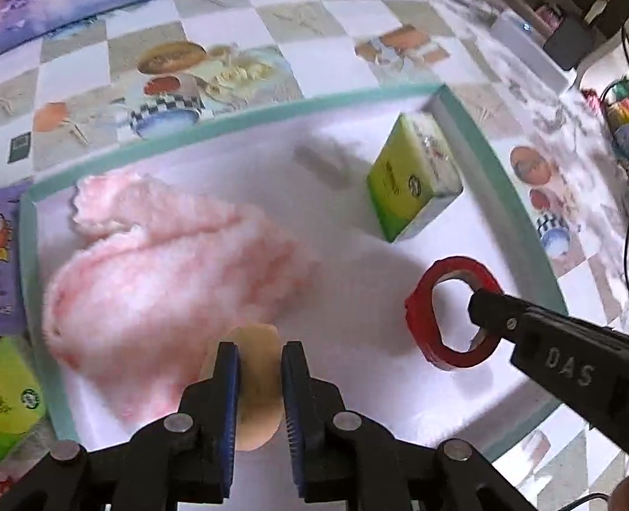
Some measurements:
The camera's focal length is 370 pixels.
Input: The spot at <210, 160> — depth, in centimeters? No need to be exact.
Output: 21 cm.
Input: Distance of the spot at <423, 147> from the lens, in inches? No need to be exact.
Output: 7 in.
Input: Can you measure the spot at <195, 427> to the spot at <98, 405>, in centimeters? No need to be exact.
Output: 12 cm.
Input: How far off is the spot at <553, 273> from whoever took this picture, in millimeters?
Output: 208 mm.
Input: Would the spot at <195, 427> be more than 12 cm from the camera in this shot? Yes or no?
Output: No.
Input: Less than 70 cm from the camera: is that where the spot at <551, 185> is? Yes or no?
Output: Yes.
